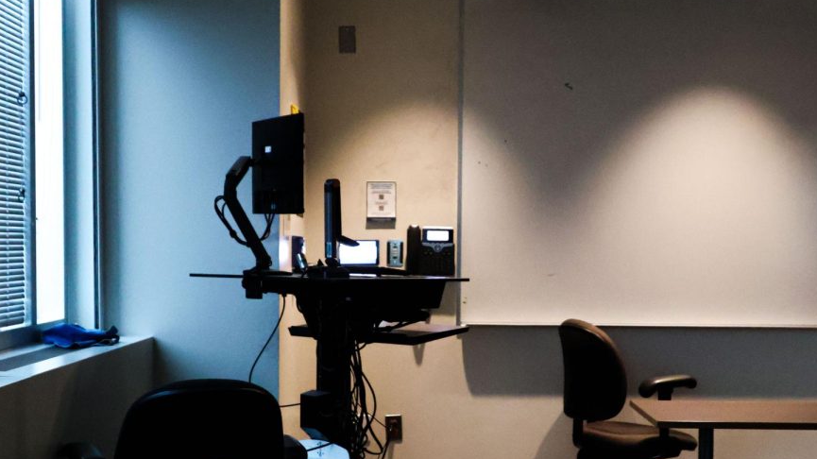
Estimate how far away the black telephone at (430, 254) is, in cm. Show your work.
Edges: (405, 251), (455, 251)
Actual span parallel to the image plane ~ 24.9 cm
Apparent span = 455 - 405 = 50 px
Focal length ~ 920 px
Depth = focal length * actual span / apparent span = 920 * 24.9 / 50 = 458.2 cm
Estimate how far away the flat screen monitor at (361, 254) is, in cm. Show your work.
Edges: (338, 253), (379, 253)
Actual span parallel to the image plane ~ 20.4 cm
Apparent span = 379 - 338 = 41 px
Depth = focal length * actual span / apparent span = 920 * 20.4 / 41 = 457.8 cm
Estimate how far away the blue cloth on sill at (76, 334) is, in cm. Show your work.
Edges: (41, 334), (119, 340)
Actual span parallel to the image plane ~ 27.4 cm
Apparent span = sqrt((119 - 41)**2 + (340 - 334)**2) = 78 px
Depth = focal length * actual span / apparent span = 920 * 27.4 / 78 = 323.2 cm
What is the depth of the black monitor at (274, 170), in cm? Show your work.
Edges: (279, 116), (277, 214)
Actual span parallel to the image plane ~ 32.3 cm
Apparent span = sqrt((279 - 277)**2 + (214 - 116)**2) = 98 px
Depth = focal length * actual span / apparent span = 920 * 32.3 / 98 = 303.2 cm
